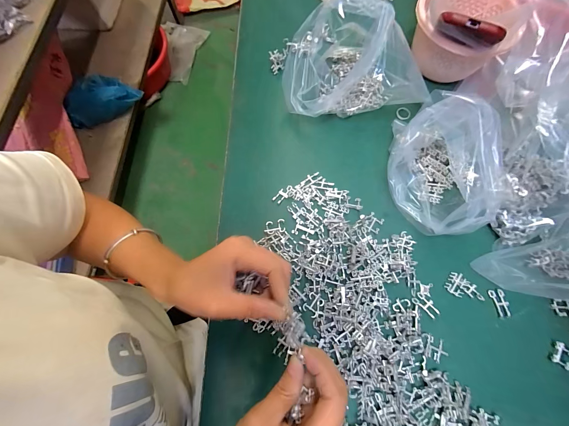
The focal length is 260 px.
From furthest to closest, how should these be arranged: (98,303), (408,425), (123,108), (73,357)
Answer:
(123,108) > (408,425) > (98,303) > (73,357)

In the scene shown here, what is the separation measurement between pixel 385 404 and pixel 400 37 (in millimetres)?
468

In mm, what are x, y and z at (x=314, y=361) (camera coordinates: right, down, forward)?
(22, 112, 198)

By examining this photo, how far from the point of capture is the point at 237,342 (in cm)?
32.4

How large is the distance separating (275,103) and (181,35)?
52.02 inches

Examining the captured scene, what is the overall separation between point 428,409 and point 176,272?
0.322 meters

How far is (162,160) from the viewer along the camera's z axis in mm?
1180

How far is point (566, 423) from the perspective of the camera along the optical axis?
0.301 m

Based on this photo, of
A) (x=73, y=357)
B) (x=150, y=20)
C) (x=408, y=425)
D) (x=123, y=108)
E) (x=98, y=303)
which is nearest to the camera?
(x=73, y=357)

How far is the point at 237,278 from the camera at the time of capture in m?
0.230

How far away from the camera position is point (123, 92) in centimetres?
95.5

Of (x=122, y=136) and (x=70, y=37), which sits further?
(x=70, y=37)

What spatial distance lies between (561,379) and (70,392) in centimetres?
49.5

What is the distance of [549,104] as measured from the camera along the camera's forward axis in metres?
0.325

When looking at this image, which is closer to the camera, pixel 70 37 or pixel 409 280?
pixel 409 280

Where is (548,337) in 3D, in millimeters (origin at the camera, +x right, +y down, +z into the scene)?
(333, 157, 331)

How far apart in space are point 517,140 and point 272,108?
359 mm

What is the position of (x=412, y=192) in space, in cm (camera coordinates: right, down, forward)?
(18.4, -2.9, 37.9)

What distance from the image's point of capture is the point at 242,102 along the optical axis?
0.434 metres

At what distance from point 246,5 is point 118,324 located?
22.84 inches

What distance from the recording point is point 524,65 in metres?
0.339

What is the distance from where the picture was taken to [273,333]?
327 millimetres

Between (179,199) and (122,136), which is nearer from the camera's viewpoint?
(122,136)
